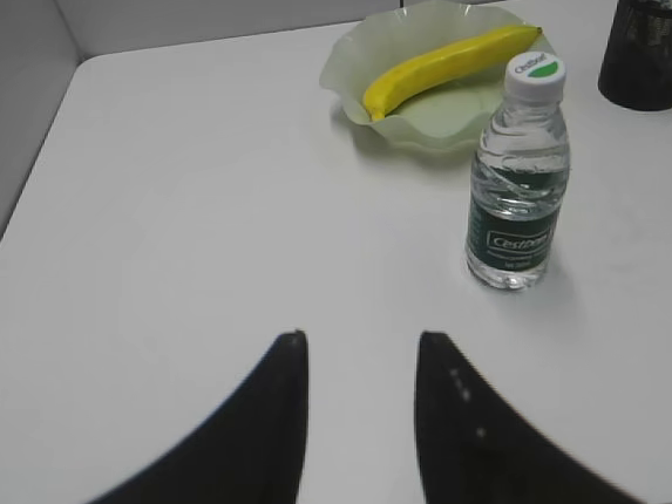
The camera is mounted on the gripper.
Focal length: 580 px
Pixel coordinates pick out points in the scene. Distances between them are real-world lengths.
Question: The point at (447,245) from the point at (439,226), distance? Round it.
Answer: Roughly 2 cm

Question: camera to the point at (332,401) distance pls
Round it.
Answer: Roughly 38 cm

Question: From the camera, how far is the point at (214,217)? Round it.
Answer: Roughly 50 cm

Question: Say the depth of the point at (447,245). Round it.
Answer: Roughly 45 cm

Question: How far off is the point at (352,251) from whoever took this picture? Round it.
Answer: Roughly 45 cm

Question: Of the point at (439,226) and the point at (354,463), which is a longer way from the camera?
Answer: The point at (439,226)

